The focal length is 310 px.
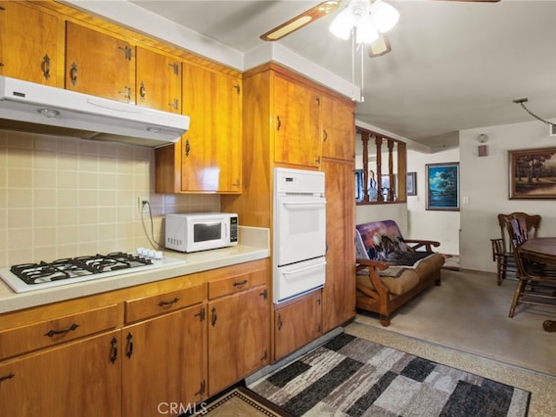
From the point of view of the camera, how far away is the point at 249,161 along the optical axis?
2.43 meters

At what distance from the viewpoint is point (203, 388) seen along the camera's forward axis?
73.6 inches

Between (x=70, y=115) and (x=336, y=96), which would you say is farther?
(x=336, y=96)

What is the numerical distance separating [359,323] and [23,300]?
8.99ft

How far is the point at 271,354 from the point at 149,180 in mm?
1551

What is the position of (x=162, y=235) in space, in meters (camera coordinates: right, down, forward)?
(-0.85, 0.20, 2.35)

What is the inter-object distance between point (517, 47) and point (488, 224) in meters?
3.30

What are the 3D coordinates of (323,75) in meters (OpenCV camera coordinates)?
(0.40, -1.15, 2.68)

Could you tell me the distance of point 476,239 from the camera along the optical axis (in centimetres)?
493

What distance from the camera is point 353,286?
3.14 m

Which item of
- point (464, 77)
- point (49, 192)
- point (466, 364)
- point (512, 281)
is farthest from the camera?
point (512, 281)

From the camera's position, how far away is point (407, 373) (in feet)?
7.30

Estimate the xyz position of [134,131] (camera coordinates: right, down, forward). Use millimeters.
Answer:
(-840, -452, 1869)

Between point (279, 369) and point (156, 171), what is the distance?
1.72m

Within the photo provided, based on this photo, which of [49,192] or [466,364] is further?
[466,364]

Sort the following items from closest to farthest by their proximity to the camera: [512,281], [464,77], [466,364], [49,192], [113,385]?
[113,385], [49,192], [466,364], [464,77], [512,281]

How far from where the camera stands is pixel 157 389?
5.49 feet

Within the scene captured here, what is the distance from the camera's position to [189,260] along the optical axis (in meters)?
1.90

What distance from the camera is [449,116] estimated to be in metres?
4.20

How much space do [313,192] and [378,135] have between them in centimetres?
283

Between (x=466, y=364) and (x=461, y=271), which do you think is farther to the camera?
(x=461, y=271)

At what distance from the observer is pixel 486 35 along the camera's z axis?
2.11 meters

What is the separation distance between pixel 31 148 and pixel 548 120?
579 cm
